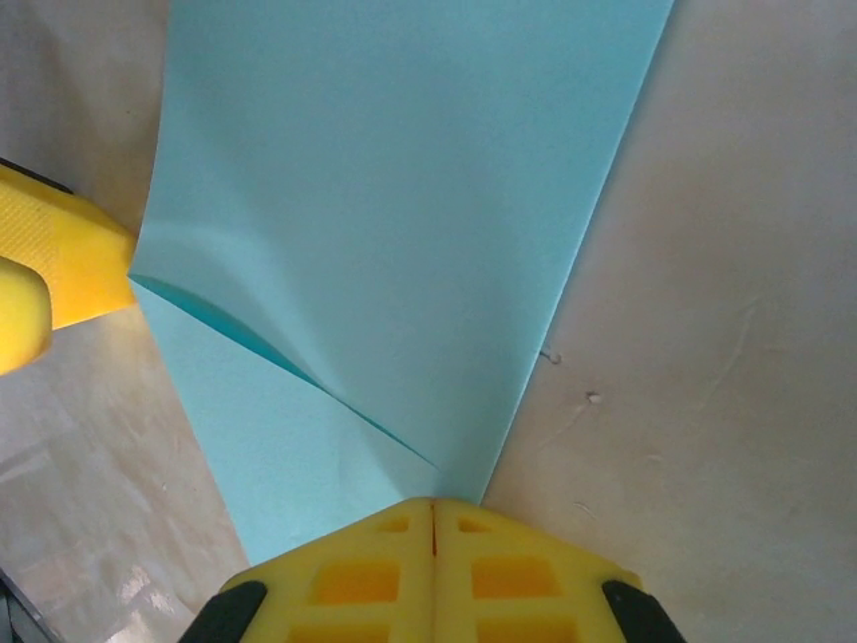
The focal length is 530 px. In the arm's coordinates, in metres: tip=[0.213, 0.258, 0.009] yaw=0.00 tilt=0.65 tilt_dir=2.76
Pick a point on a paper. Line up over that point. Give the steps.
Paper: at (382, 170)
Spot straight below the gripper: (438, 521)
Offset right in the picture ≈ -0.010 m
Offset up in the picture ≈ 0.061 m
Picture right, in the arm's axes = (cos(yaw), sin(yaw)) = (cos(0.00), sin(0.00)) = (1.000, 0.000)
Picture up, in the arm's axes = (-sin(yaw), cos(yaw)) = (0.000, 1.000)
Move = offset right · picture right + offset up · picture up = -0.010 · (1.000, 0.000) + 0.061 · (0.000, 1.000) = (-0.010, 0.061) m
Target = tip + move = (0.213, 0.258) + (-0.010, 0.061) = (0.203, 0.319) m
Length of the move = √((-0.010)² + 0.061²) = 0.062 m
Lined up already (within 0.02 m)? 0.062 ≥ 0.02, so no
